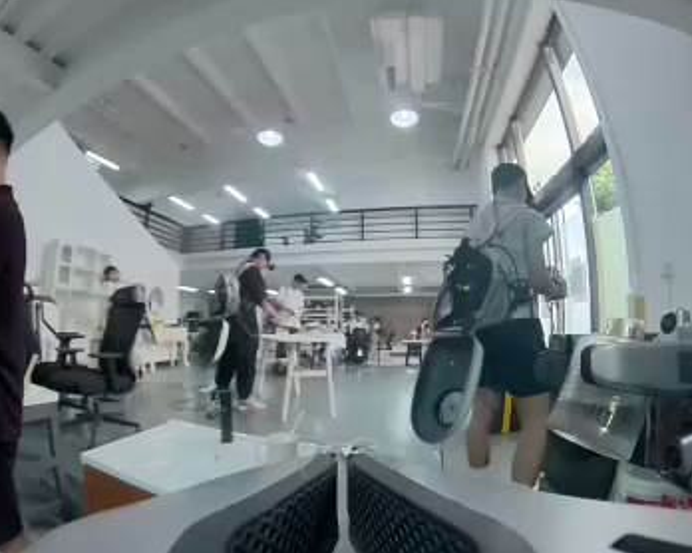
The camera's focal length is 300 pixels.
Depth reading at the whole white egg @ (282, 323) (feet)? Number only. No whole white egg in this image
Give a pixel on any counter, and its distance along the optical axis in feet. (183, 456), 2.5 ft
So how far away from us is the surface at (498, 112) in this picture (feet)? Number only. 14.8
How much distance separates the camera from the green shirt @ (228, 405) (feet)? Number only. Not found
